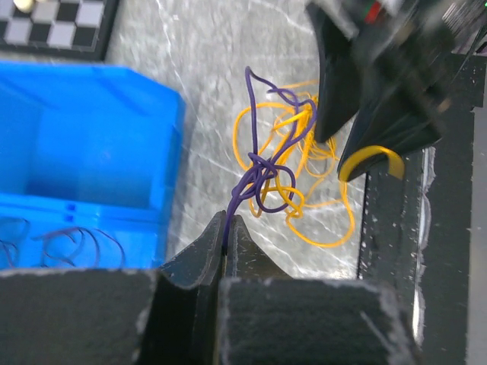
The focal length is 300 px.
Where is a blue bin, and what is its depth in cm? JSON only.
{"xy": [92, 133], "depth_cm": 40.9}
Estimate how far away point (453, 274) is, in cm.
32.9
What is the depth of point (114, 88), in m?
0.325
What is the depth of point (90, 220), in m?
0.276
